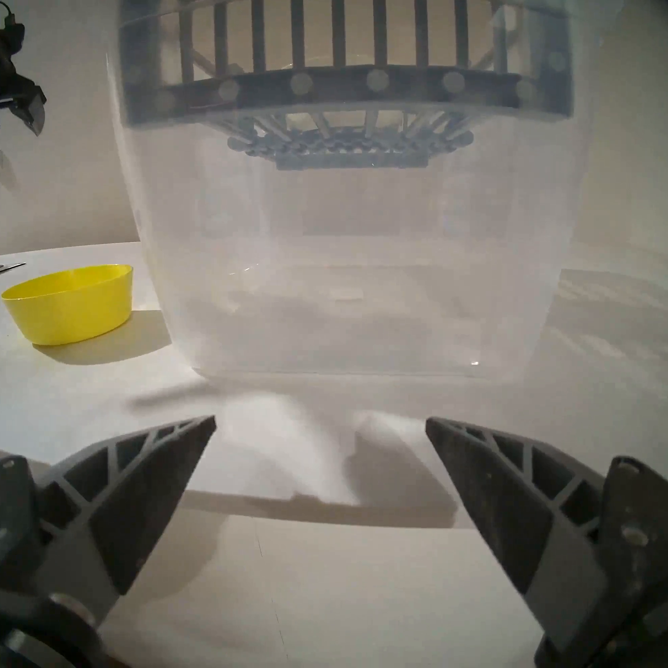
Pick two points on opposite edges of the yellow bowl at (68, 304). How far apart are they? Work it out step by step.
Actual span ≈ 10.1 cm
Opposite edges: (12, 318), (132, 294)
Apparent span = √((132 - 12)² + (318 - 294)²) = 122 px
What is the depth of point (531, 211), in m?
0.147
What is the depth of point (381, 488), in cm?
12.6
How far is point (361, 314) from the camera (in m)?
0.183
